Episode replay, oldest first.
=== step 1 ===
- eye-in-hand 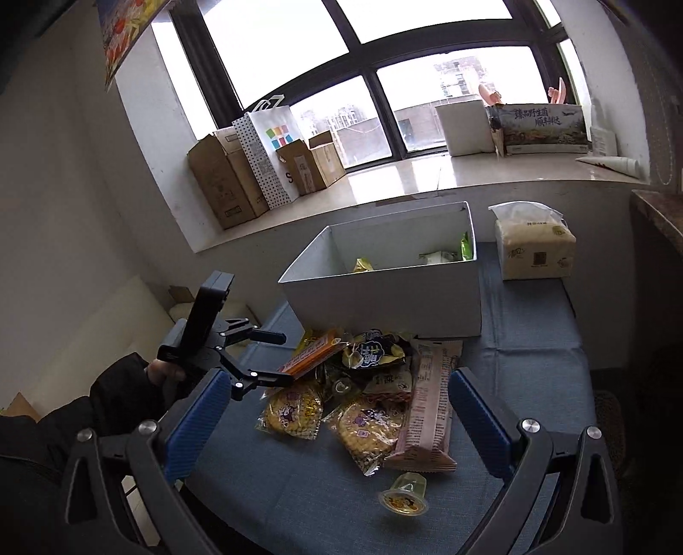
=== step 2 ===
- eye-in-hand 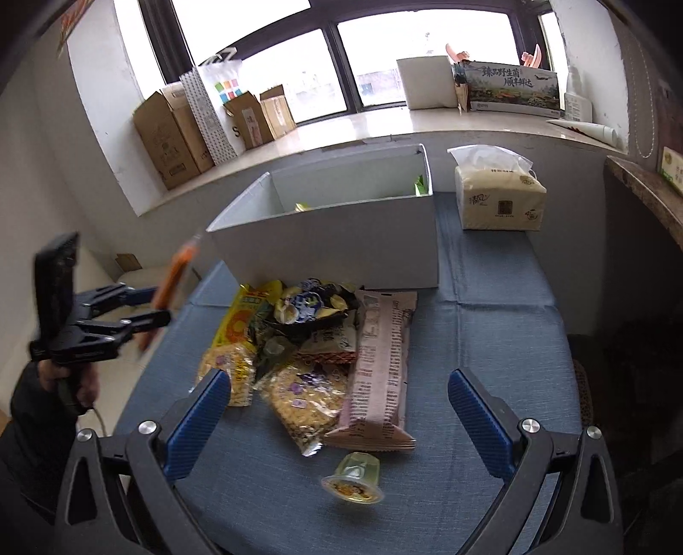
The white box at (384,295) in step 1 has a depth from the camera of 0.33 meters.
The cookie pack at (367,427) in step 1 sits 0.26 meters from the camera.
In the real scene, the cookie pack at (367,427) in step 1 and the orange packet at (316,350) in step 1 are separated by 0.12 meters, point to point.
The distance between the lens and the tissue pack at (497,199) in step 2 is 0.30 meters.
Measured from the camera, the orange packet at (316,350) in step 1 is 0.34 meters away.
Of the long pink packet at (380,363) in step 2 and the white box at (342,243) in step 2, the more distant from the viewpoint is the white box.
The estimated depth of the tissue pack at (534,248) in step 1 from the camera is 0.32 meters.
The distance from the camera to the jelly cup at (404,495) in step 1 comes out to 0.17 meters.
